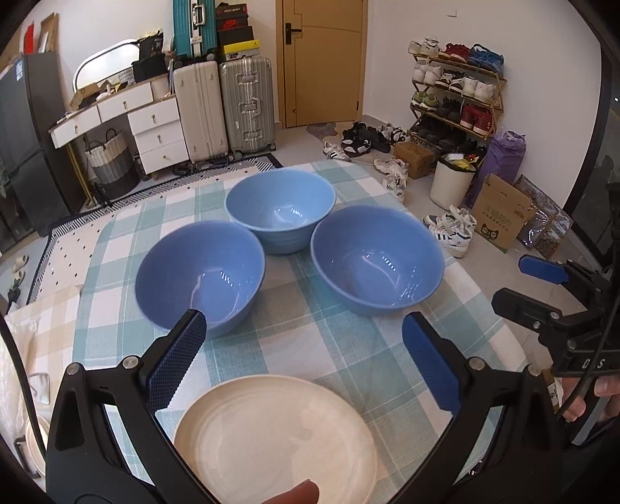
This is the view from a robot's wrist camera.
Camera-to-cream plate near column 271, row 437 range?
Answer:
22.8 cm.
How far is the checked bench near column 310, row 340 from where the picture was taken?
Answer:
33.9 cm.
Please report the distance between the lens and the surface at column 401, row 124.
Answer:
241.1 cm.
Compare the depth of the surface at column 371, row 166 and the surface at column 323, row 343. Which is farther?
Answer:
The surface at column 371, row 166.
closer one? the surface at column 162, row 315 / the surface at column 333, row 129
Answer:
The surface at column 162, row 315.
Under 450 cm from the camera, the surface at column 330, row 110?
Answer:
Yes.
